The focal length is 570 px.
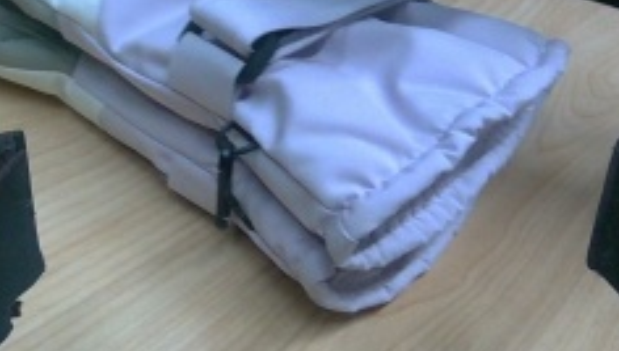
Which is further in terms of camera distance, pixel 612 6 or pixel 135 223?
pixel 612 6

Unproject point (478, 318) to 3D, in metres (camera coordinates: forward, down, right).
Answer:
(0.174, 0.041, 0.049)

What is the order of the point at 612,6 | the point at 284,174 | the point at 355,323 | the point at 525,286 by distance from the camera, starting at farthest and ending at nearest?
the point at 612,6
the point at 525,286
the point at 355,323
the point at 284,174

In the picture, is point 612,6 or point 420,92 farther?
point 612,6

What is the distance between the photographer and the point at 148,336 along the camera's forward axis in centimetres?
15.1

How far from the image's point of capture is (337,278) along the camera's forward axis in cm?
15.0

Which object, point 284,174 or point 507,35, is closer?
point 284,174

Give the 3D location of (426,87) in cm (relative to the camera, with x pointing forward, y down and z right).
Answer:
(14.8, -2.3, 2.9)

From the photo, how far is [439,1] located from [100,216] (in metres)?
0.296

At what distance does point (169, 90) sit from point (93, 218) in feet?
0.169

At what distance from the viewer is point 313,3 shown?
16.4 cm

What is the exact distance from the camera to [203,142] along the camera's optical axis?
0.569 ft

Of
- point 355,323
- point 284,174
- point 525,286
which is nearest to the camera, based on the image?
point 284,174

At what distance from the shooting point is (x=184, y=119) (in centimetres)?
17.7

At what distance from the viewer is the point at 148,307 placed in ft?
0.519

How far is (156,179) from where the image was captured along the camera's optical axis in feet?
0.666

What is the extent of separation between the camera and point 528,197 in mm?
226

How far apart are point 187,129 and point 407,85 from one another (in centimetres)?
7.0

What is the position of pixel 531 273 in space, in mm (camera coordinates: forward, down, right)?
(192, 31, 71)

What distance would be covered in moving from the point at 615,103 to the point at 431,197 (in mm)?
195

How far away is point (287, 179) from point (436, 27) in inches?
2.86

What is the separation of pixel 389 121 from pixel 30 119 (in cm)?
15.5

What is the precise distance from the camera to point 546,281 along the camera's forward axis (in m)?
0.190
